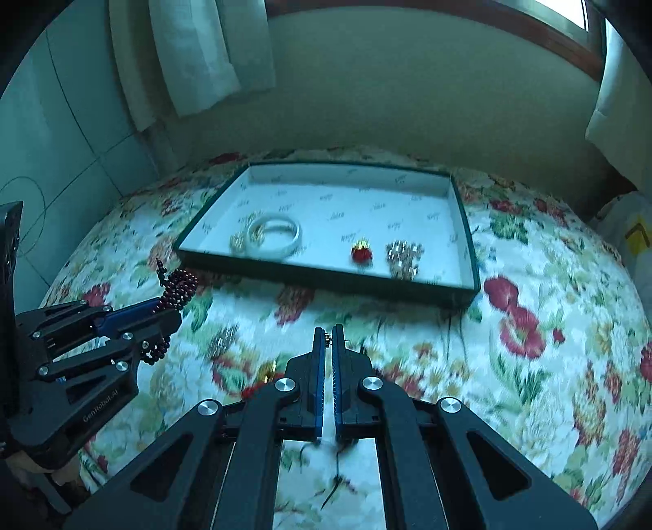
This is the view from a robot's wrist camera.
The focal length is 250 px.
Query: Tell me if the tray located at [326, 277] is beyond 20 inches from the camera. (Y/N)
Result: N
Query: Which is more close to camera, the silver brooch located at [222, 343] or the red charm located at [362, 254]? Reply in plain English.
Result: Comparing how far the silver brooch located at [222, 343] and the red charm located at [362, 254] are from the camera, the nearer is the silver brooch.
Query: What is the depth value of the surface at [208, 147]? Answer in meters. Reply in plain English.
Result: From where the picture was taken, the surface at [208, 147] is about 0.629 meters away.
